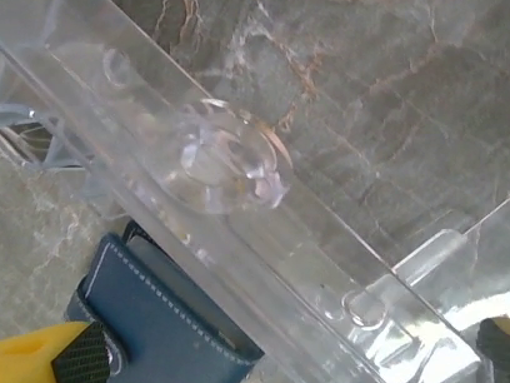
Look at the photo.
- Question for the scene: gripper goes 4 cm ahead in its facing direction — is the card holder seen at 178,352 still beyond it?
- yes
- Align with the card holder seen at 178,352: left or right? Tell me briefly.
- Easy: left.
